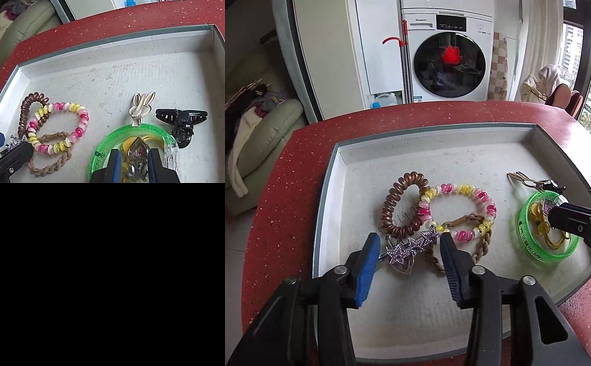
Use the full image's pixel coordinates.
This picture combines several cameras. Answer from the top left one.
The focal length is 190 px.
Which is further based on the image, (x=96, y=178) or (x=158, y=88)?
(x=158, y=88)

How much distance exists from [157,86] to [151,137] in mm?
64

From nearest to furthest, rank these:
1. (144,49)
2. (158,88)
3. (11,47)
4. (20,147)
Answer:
(20,147) → (158,88) → (144,49) → (11,47)

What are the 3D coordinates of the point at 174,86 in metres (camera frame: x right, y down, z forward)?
(0.062, -0.005, 0.178)

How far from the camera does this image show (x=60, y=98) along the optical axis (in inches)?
8.95

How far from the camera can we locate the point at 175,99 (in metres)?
0.168

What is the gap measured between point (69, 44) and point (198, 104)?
250mm

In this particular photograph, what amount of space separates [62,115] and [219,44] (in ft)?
0.613

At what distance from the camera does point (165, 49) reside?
0.207 meters

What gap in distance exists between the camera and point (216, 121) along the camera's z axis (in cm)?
13.9

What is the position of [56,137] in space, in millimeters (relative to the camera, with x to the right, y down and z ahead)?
(-60, 47, 185)

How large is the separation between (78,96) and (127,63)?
7.0 centimetres

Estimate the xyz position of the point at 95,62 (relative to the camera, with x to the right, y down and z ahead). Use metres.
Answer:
(-0.023, -0.038, 0.243)

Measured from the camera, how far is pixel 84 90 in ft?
0.725

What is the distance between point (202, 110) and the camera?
5.93 inches

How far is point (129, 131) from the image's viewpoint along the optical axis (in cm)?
14.6

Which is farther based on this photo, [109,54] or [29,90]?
[29,90]

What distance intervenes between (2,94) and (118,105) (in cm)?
18.2

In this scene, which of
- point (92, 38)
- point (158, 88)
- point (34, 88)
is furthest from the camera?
point (92, 38)

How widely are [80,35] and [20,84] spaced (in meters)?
0.138

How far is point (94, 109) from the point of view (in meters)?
0.196

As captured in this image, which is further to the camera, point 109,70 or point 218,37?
point 109,70

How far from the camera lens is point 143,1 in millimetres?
1135
